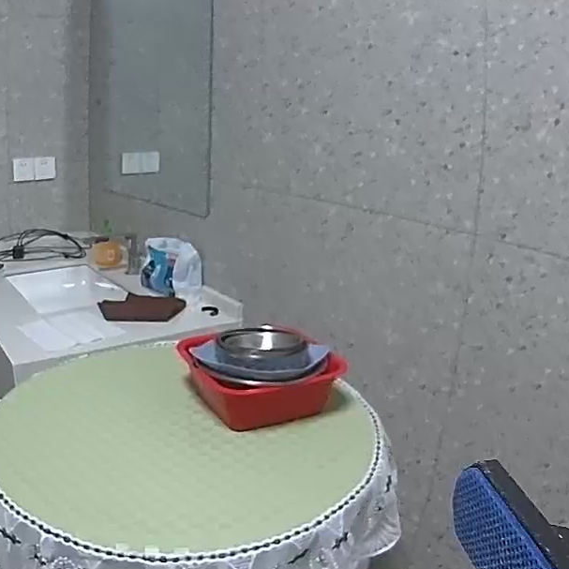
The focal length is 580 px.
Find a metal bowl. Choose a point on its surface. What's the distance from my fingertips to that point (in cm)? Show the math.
Where the fingertips would meet: at (208, 439), depth ≈ 13.1 cm
Metal bowl: at (271, 347), depth ≈ 89.6 cm
Forward = object depth - fingertip depth = 89.6 - 13.1 = 76.5 cm
Right of the fingertips ≈ 9.7 cm
Down from the fingertips ≈ 5.7 cm
Total distance = √(forward² + right² + down²) = √(76.5² + 9.7² + 5.7²) = 77.3 cm
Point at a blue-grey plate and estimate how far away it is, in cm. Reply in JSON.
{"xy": [203, 355], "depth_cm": 87.5}
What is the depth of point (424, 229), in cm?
98.9
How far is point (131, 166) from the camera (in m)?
1.930
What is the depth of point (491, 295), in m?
0.887
